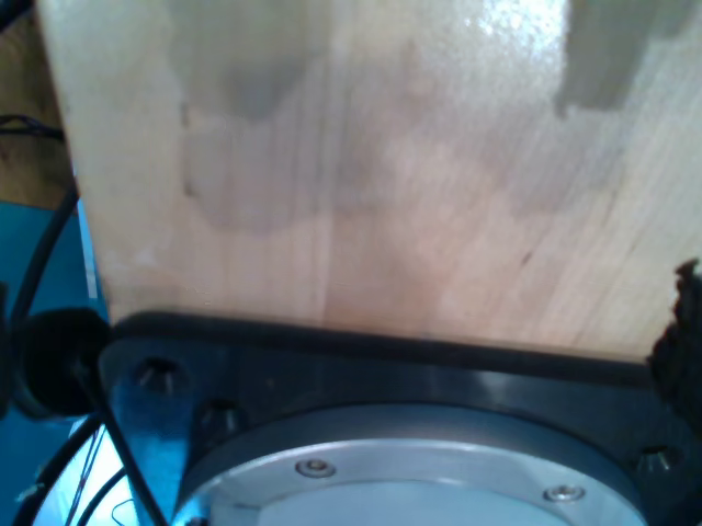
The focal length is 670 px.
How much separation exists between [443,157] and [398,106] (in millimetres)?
12

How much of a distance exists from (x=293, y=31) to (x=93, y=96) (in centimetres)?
3.4

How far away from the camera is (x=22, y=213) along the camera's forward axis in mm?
1491

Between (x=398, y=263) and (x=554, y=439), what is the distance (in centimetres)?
5.1

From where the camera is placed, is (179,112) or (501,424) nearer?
(179,112)

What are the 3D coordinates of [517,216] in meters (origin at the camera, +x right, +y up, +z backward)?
(0.029, 0.009, -0.116)

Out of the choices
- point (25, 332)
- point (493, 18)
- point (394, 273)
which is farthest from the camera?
point (25, 332)

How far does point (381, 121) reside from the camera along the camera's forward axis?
104mm

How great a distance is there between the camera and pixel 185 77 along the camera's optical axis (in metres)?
0.10

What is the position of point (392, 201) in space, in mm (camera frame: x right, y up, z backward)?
(8, 11, -115)

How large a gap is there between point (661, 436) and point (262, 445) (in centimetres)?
8.8

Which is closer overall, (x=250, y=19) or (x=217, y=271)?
(x=250, y=19)

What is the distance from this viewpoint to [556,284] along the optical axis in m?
0.13

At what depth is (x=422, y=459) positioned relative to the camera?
13.7cm

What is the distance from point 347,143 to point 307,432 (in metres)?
0.06

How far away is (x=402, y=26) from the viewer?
0.09 metres

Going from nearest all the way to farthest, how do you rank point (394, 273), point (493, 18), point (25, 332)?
1. point (493, 18)
2. point (394, 273)
3. point (25, 332)

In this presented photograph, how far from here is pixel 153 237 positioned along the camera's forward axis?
0.12 meters

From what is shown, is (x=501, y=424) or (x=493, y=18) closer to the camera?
(x=493, y=18)

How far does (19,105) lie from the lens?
3.922 feet

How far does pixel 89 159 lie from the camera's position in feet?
0.37

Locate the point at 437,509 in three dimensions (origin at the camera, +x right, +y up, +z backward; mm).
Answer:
(18, -49, -136)

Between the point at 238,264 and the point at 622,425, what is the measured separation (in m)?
0.09
